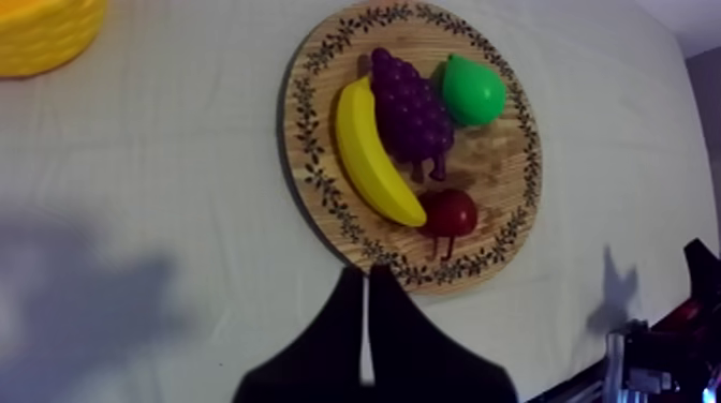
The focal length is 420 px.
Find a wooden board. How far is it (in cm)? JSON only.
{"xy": [494, 155], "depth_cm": 47.7}
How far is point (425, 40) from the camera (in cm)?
45.5
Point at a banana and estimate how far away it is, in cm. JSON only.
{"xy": [381, 187], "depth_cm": 37.0}
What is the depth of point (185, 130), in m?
0.339
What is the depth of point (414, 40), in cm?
44.8
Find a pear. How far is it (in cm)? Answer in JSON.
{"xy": [474, 88], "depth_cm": 40.9}
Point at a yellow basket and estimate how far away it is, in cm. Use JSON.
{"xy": [48, 27], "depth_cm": 21.5}
